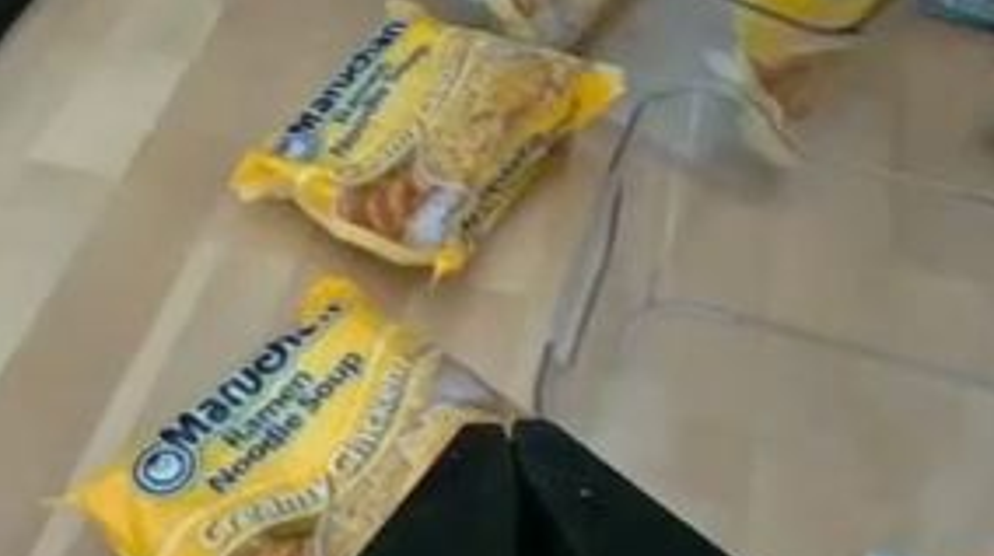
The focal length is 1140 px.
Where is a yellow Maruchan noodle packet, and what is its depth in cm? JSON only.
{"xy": [404, 162], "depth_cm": 45.8}
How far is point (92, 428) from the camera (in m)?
0.425
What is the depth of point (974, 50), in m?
0.557
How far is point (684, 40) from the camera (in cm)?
48.2
